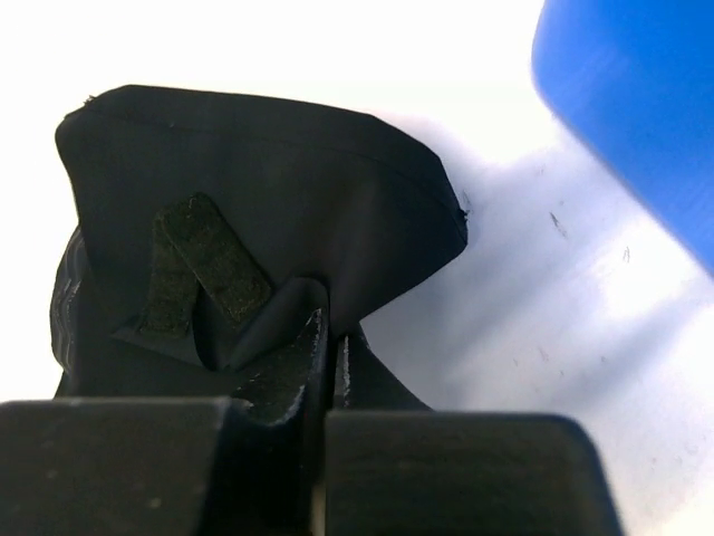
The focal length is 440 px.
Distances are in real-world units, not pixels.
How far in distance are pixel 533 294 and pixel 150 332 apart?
148mm

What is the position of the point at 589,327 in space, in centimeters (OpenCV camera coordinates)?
(9.1, 2.2, 16.8)

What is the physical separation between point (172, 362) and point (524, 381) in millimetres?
135

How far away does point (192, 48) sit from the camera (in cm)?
18.5

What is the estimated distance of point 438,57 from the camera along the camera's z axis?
6.97 inches

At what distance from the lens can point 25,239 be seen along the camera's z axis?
0.18 m

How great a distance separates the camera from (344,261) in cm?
14.4

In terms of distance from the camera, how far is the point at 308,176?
14.7cm

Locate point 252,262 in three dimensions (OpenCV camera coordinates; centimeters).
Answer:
(-3.7, -0.3, 15.6)

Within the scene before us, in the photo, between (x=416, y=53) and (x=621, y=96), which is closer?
(x=621, y=96)

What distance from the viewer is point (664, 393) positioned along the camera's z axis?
6.47 inches

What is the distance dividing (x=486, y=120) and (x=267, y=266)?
10.4 centimetres

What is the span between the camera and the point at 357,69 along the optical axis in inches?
7.05

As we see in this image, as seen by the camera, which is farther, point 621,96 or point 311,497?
point 621,96

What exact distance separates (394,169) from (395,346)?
0.07m

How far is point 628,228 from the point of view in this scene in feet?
0.55

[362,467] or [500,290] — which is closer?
[362,467]

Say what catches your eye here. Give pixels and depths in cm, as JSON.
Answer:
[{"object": "black fabric bra", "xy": [257, 201], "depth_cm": 15.4}]
